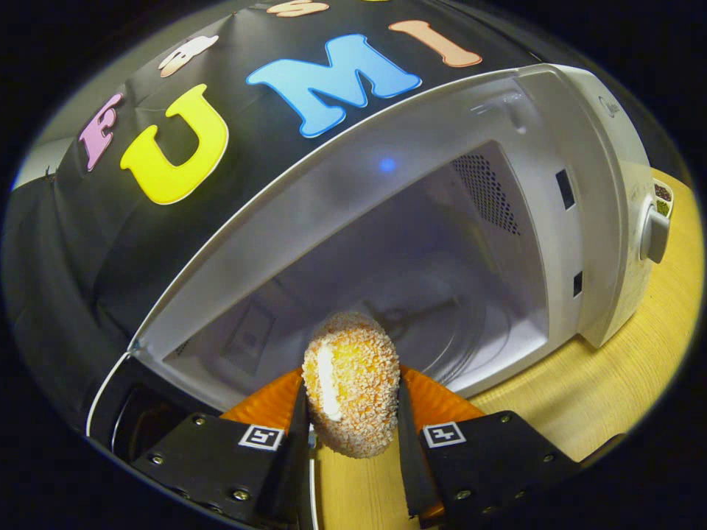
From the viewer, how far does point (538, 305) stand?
13.2 cm

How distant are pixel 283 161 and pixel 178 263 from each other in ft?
1.357

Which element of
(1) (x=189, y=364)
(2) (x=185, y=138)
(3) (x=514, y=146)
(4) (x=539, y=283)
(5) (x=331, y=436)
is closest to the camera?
(3) (x=514, y=146)

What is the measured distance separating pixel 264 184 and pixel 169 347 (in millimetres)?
436

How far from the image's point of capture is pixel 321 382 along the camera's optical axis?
0.100m

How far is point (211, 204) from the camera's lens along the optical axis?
451 millimetres

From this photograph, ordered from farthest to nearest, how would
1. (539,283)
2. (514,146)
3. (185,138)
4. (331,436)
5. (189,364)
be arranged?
(185,138)
(189,364)
(539,283)
(331,436)
(514,146)

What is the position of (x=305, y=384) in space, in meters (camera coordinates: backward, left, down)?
(-0.106, 0.025, 0.070)

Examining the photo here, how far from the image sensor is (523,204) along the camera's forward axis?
87mm

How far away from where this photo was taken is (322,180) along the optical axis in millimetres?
69

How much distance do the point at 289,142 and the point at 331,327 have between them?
46.7 cm

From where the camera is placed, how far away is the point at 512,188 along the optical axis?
0.291 feet

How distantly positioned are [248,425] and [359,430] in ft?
0.174

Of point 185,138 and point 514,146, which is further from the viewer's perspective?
point 185,138

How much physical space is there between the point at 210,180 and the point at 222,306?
19.29 inches

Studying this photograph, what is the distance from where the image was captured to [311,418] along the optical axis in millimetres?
93

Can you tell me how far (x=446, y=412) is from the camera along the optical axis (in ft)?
0.245

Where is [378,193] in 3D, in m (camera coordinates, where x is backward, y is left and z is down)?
(-0.073, -0.008, -0.026)

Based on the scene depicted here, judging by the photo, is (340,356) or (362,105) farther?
(362,105)

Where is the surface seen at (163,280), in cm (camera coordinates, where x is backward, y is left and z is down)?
(-50.0, 53.1, 4.4)

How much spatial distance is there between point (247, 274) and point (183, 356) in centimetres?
13.4

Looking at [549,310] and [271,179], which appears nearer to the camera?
[549,310]

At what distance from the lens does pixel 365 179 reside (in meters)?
0.070
